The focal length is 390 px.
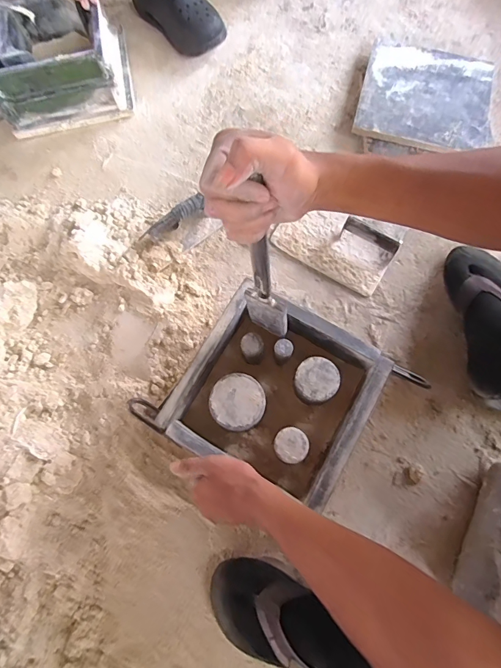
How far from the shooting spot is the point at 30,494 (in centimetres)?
57.3

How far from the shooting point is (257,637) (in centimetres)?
53.6

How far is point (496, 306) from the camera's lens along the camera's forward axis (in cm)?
59.9

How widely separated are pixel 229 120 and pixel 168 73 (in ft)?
0.559

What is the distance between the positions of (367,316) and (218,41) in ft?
2.028

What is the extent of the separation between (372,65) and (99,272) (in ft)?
2.203

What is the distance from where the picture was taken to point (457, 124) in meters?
0.732

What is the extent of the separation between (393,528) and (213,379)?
341 millimetres

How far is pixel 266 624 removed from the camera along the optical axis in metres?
0.525

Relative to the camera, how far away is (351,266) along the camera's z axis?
697mm

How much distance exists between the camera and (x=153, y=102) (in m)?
0.777

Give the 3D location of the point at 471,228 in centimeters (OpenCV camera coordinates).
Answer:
(18.6, -8.9, 33.0)

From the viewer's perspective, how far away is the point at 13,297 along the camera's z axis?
64.4cm

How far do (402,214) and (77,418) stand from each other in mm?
563

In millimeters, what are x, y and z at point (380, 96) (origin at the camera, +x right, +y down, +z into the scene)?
(252, -462, 744)

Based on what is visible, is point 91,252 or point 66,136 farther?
point 66,136

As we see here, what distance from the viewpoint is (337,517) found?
602 millimetres

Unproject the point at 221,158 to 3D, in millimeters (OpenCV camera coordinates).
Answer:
(-22, -130, 285)

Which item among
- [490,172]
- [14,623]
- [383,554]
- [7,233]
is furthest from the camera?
[7,233]

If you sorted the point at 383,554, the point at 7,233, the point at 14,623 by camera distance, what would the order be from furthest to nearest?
the point at 7,233
the point at 14,623
the point at 383,554

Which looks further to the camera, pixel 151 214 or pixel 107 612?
pixel 151 214

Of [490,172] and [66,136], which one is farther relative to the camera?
[66,136]

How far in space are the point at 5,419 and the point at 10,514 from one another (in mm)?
136
